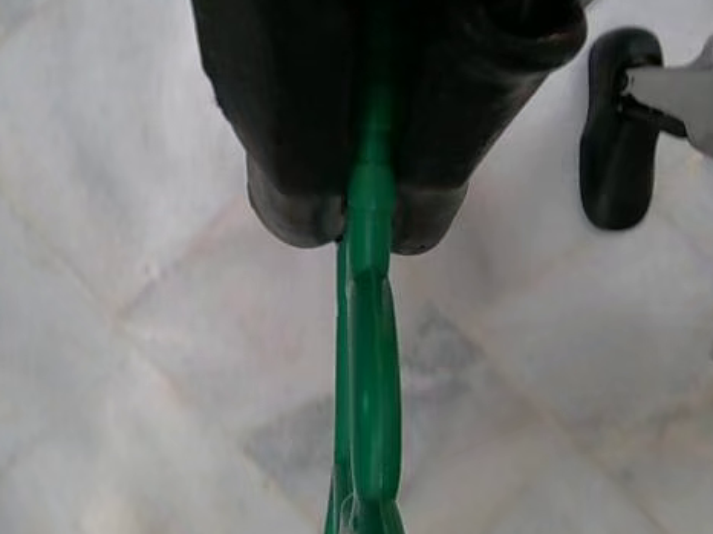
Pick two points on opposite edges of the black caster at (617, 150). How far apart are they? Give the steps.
Physical span ≈ 18.9 cm
Edges: (610, 230), (630, 28)
Apparent span = sqrt((630 - 610)^2 + (230 - 28)^2) = 203 px
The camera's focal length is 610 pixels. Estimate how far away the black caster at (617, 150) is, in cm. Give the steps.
Distance from the camera = focal length * physical span / apparent span = 610 * 18.9 / 203 = 56.8 cm
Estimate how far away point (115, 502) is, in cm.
64.5
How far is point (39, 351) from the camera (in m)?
0.63
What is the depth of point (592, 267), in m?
0.61
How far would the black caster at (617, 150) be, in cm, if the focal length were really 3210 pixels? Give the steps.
Distance from the camera = focal length * physical span / apparent span = 3210 * 18.9 / 203 = 298.9 cm
